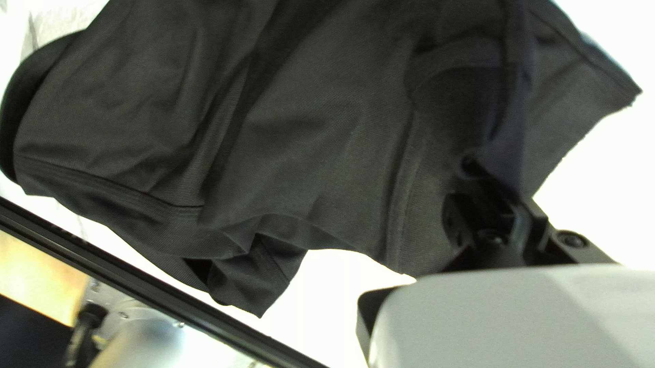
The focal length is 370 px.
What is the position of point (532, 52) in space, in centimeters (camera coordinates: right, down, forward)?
(9.0, -6.2, 16.3)

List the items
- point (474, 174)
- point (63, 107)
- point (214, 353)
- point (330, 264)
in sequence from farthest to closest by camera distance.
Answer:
point (214, 353) > point (330, 264) > point (63, 107) > point (474, 174)

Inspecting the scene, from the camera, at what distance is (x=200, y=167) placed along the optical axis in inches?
8.38

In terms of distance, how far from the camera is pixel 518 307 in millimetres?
70

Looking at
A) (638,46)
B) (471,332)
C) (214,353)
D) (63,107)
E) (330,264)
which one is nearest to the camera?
(471,332)

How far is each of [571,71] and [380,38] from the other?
0.300ft

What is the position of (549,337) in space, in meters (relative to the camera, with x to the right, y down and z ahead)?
(0.038, 0.025, 0.064)

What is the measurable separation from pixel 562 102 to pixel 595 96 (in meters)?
0.01

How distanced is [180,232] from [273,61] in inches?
4.44

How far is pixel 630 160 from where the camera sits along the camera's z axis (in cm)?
20.5

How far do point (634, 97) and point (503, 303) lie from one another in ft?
0.55

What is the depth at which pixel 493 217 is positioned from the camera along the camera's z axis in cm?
11.8

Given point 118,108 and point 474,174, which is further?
point 118,108

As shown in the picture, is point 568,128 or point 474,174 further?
point 568,128

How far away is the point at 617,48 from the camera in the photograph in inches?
7.01

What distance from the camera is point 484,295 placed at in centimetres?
7.2

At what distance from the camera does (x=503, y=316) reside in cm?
6.8

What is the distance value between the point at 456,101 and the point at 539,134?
0.06 meters

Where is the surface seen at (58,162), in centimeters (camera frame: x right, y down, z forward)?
(-16.1, -1.8, 21.9)

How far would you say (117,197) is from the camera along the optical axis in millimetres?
226

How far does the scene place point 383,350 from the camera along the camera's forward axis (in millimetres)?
68

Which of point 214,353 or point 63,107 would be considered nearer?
point 63,107
